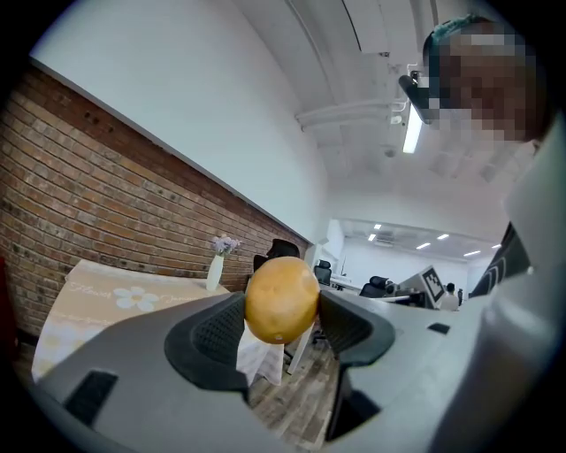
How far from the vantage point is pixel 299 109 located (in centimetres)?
153.8

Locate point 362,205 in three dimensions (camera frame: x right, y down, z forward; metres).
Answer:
(1.662, -0.433, 2.545)

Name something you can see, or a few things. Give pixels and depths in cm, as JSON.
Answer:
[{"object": "fruit", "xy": [281, 299], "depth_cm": 8.8}]

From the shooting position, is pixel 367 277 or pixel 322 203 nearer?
pixel 322 203

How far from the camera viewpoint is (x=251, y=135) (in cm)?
98.4

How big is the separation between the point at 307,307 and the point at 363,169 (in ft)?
10.987

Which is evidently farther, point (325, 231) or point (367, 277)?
point (367, 277)

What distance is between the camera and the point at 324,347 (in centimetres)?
142.3

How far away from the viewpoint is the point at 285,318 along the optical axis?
83 millimetres

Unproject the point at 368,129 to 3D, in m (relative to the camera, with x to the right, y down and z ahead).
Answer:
(1.306, -1.479, 1.570)

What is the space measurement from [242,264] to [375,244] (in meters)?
6.076

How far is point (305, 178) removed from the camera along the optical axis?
6.407 ft

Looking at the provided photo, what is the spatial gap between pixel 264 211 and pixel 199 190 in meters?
0.654

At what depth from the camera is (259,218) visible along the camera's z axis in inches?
56.21

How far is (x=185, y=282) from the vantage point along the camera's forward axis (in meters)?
0.641

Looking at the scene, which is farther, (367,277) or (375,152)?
(367,277)

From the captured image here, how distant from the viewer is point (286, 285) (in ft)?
0.309

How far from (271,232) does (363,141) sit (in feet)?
6.921
